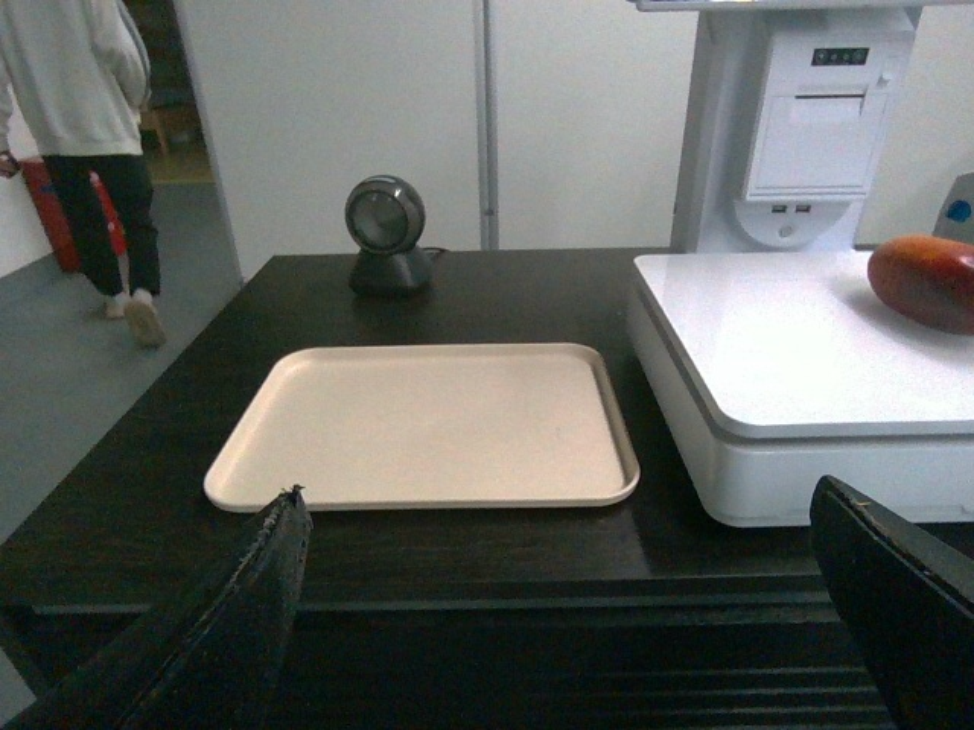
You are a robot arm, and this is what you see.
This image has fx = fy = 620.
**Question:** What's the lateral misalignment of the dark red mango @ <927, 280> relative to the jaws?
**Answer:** 283 mm to the right.

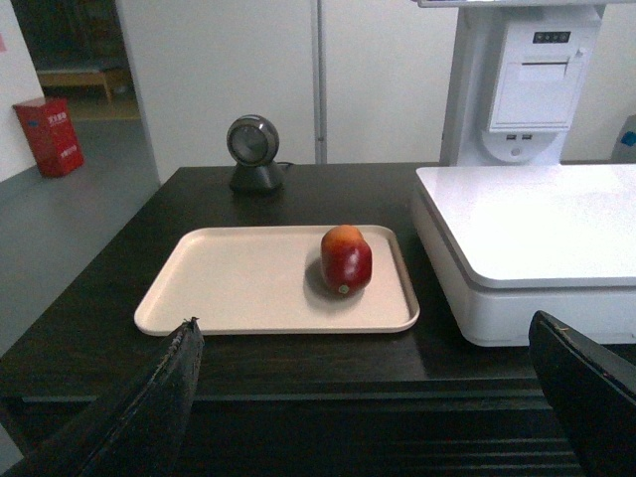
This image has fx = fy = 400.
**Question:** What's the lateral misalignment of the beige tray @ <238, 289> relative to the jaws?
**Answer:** 111 mm to the left.

